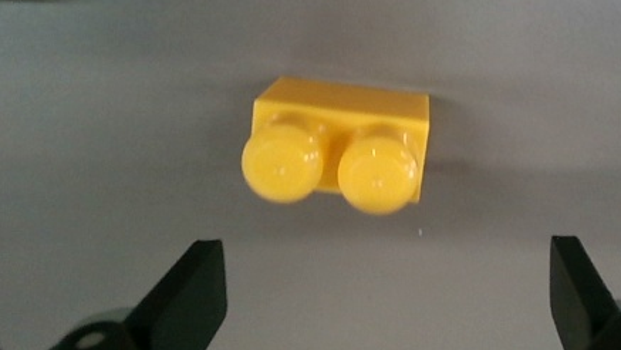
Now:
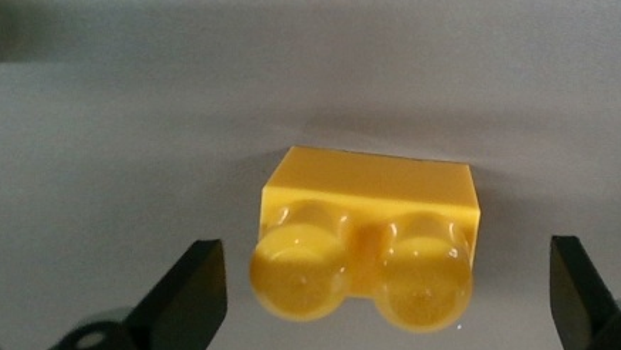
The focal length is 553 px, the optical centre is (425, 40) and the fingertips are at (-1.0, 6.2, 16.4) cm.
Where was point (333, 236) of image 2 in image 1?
[308, 136]
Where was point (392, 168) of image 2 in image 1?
[363, 93]
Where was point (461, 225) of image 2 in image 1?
[413, 133]
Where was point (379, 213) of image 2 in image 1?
[348, 123]
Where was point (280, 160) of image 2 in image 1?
[270, 84]
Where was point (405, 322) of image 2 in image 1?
[363, 202]
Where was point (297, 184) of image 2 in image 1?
[283, 99]
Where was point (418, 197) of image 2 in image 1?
[380, 111]
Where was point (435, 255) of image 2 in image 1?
[389, 153]
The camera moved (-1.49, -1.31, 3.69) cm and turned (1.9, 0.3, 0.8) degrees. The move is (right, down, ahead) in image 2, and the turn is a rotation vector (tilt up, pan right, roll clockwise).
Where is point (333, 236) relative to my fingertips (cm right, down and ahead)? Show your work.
Match in image 1: (308, 136)
Lens distortion: small
With the camera's turn undone = (308, 136) rotated by (-1.9, -0.3, -0.8) degrees = (306, 157)
Disparity in y = 157 - 236 = -79 px
Pixels from centre = 157 - 40 = 117 px
Depth = (focal length * move down - pixels from centre * move ahead) / disparity = (553 * (-1.31) - 117 * 3.69) / (-79) = (-724.43 - 431.73) / (-79) = -1156.16 / (-79) = 14.6 cm
Right of the camera = (x - centre x) * depth / focal length = (333 - 425) * 14.6 / 553 = -2.4 cm
Down from the camera = (y - centre y) * depth / focal length = (236 - 40) * 14.6 / 553 = 5.2 cm
From the fingertips = (right, down, depth) - fingertips = (-2.4, 5.2, 14.6) - (-1.0, 6.2, 16.4) = (-1.4, -1.0, -1.8) cm
Would the fingertips close on that exact spot? maybe
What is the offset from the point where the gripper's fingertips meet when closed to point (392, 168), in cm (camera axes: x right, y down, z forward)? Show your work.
Match in image 1: (363, 93)
Lens distortion: small
With the camera's turn undone = (363, 93) rotated by (-1.9, -0.3, -0.8) degrees = (361, 112)
Disparity in y = 112 - 168 = -56 px
Pixels from centre = 112 - 40 = 72 px
Depth = (focal length * move down - pixels from centre * move ahead) / disparity = (553 * (-1.31) - 72 * 3.69) / (-56) = (-724.43 - 265.68) / (-56) = -990.11 / (-56) = 17.7 cm
Right of the camera = (x - centre x) * depth / focal length = (392 - 425) * 17.7 / 553 = -1.1 cm
Down from the camera = (y - centre y) * depth / focal length = (168 - 40) * 17.7 / 553 = 4.1 cm
From the fingertips = (right, down, depth) - fingertips = (-1.1, 4.1, 17.7) - (-1.0, 6.2, 16.4) = (-0.1, -2.1, 1.3) cm
Would the fingertips close on that exact spot? no
